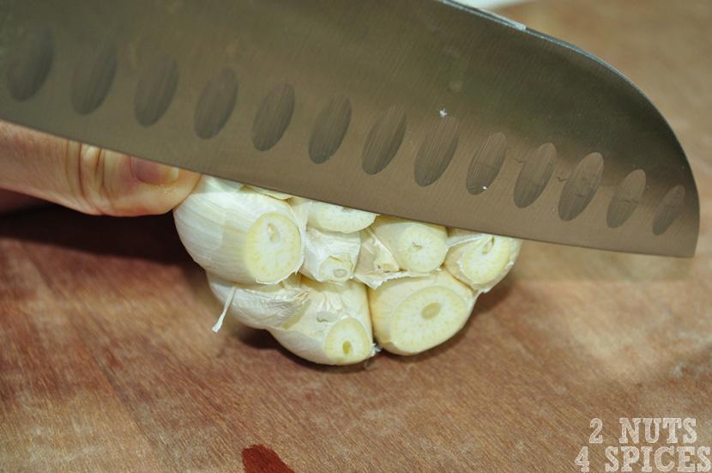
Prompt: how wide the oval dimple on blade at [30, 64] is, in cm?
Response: Approx. 0.6 centimeters

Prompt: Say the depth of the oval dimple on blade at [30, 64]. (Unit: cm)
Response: Approx. 19.1 centimeters

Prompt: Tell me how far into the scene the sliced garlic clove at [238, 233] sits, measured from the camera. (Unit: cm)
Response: Approx. 21.5 centimeters

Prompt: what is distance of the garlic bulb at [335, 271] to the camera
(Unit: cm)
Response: Approx. 22.5 centimeters

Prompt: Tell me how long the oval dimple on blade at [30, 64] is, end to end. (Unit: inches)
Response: Approx. 0.4 inches

